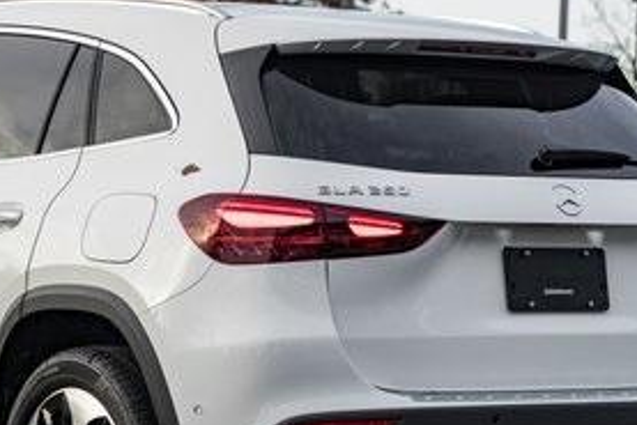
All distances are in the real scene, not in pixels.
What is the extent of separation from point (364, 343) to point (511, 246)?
1.64ft

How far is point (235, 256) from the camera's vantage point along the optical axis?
5560 mm

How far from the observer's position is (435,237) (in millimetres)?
5714

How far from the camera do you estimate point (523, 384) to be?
228 inches

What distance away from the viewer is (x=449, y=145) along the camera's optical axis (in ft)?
19.4

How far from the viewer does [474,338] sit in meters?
5.74

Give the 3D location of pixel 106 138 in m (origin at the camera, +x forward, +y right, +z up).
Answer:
(6.20, -0.56, 0.19)

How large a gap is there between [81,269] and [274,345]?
0.69 m

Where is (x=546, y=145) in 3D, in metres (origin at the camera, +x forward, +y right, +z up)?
(6.07, 0.58, 0.17)

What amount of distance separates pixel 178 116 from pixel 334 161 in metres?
0.49

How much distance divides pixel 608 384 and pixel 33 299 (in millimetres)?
1490

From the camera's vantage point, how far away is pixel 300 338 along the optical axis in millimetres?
5516

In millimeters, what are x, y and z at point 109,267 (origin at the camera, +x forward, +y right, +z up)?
(5861, -522, -137)

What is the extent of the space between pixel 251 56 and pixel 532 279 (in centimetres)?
89

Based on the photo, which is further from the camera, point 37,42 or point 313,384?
point 37,42

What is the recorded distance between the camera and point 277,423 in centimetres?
549

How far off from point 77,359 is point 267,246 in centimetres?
72

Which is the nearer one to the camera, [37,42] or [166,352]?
[166,352]

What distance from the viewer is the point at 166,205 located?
5.76 metres

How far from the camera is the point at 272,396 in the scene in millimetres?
5500
